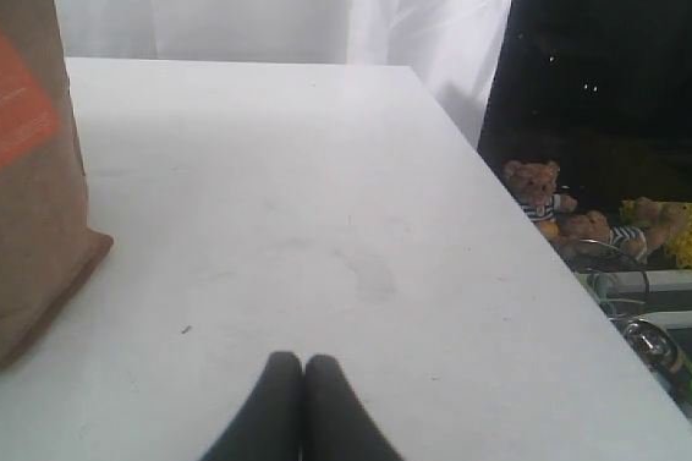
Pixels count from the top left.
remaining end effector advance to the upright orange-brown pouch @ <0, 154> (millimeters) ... 188
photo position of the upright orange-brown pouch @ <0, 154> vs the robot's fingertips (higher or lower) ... higher
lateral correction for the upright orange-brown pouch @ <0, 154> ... left
